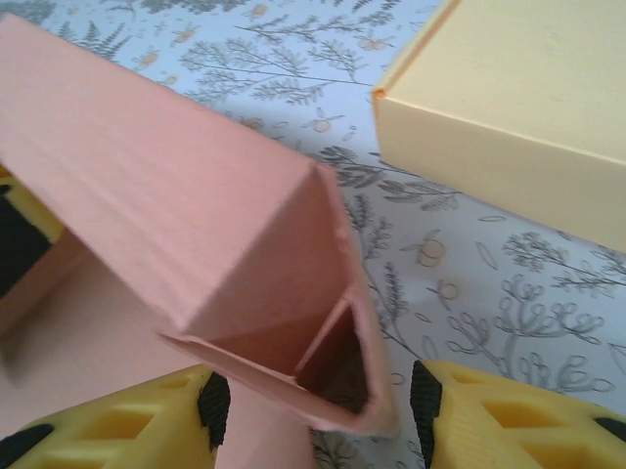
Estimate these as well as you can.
Quick one: fingertip distance to the paper box seen at (501, 105)? Answer in inches.
~4.9 inches

